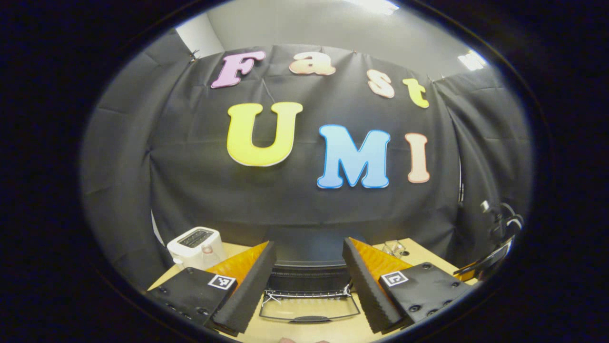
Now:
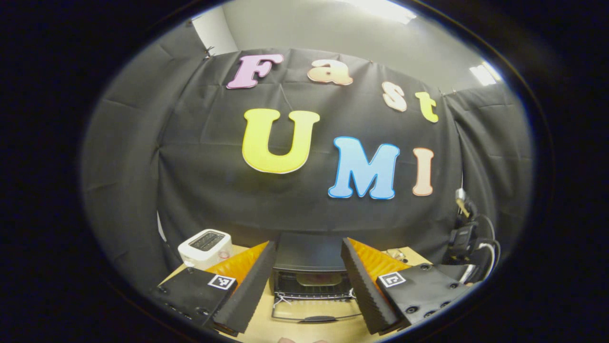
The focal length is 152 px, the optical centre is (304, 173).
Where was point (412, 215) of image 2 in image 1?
[409, 203]
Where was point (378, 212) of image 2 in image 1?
[372, 202]
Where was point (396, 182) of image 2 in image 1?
[389, 169]
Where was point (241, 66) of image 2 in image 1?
[225, 65]
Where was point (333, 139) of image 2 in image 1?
[318, 128]
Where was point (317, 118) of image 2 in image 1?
[299, 108]
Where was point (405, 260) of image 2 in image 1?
[406, 252]
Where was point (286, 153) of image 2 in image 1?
[270, 144]
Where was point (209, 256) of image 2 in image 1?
[196, 252]
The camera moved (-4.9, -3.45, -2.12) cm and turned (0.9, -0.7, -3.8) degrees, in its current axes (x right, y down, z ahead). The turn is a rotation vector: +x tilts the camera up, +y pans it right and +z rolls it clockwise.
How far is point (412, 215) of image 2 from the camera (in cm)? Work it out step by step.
In image 1: (409, 203)
Lens distortion: too large to triangulate
Depth ≈ 69.3 cm
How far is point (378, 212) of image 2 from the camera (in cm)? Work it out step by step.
In image 1: (372, 202)
Lens distortion: too large to triangulate
Depth ≈ 68.4 cm
